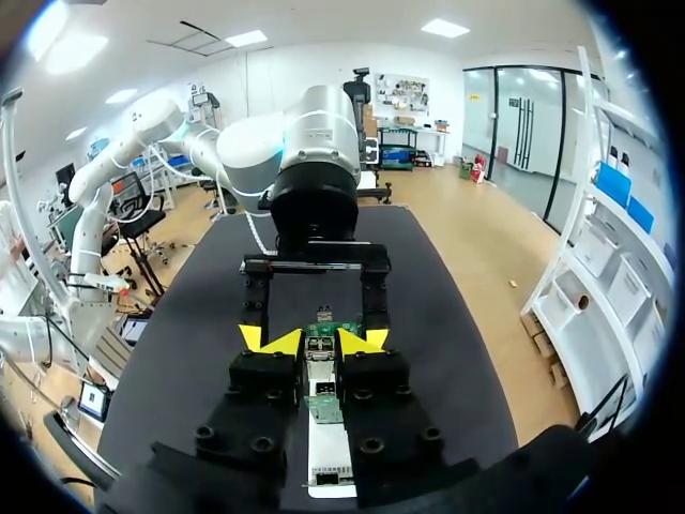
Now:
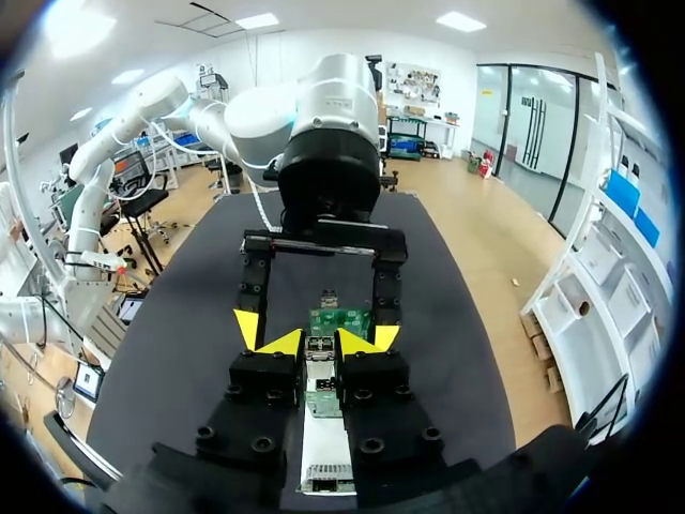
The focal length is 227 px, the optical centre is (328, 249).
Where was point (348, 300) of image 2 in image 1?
[341, 314]
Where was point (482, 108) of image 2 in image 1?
[470, 113]
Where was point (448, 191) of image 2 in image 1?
[442, 198]
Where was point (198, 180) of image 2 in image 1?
[194, 200]
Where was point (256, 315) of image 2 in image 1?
[259, 328]
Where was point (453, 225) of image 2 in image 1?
[448, 232]
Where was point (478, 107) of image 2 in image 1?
[467, 112]
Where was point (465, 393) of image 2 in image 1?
[462, 393]
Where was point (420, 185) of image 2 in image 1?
[413, 195]
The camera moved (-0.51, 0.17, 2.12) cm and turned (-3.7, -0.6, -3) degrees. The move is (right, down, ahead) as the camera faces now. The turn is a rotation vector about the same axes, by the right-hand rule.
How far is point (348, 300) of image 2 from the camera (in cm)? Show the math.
Same point in image 1: (341, 314)
Lens distortion: small
With the camera's turn undone = (341, 314) rotated by (3.7, 0.6, 3) degrees = (340, 299)
Shift in x = 340 - 348 = -8 px, too small to triangulate
Depth by eye ~ 38.4 cm
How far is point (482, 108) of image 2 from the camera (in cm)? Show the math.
Same point in image 1: (470, 113)
Lens distortion: too large to triangulate
Depth by eye ~ 292.0 cm
